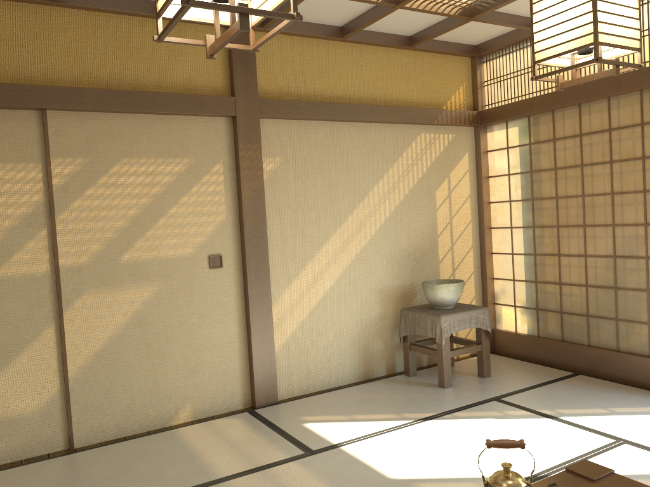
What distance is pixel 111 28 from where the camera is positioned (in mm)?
3822

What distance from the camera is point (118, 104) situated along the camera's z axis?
378 cm

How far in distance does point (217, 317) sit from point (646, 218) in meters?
3.29

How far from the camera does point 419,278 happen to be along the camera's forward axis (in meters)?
5.18

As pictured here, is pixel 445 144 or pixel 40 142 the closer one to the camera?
pixel 40 142

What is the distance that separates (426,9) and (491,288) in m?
2.73

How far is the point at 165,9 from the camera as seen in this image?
3.75ft

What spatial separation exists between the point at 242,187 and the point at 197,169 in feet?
1.16

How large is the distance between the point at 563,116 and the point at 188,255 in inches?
129

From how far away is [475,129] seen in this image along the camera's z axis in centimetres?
550

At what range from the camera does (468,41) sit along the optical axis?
5.28 meters

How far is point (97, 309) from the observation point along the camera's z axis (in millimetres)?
3798

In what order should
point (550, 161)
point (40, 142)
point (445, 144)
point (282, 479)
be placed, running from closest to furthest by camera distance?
point (282, 479)
point (40, 142)
point (550, 161)
point (445, 144)

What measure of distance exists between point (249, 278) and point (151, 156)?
1.13 m

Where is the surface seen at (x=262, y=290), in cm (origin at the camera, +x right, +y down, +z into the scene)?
(-48, 36, 432)

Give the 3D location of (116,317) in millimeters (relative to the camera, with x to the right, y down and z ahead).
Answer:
(-1430, 507, 3861)

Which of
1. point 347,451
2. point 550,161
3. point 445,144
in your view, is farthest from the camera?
point 445,144

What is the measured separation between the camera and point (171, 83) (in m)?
4.03

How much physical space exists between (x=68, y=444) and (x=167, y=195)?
1800mm

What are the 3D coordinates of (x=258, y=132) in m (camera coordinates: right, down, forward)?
(-0.51, -0.85, 4.29)

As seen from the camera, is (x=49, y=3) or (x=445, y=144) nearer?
(x=49, y=3)

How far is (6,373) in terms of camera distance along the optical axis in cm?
356

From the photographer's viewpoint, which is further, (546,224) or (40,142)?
(546,224)
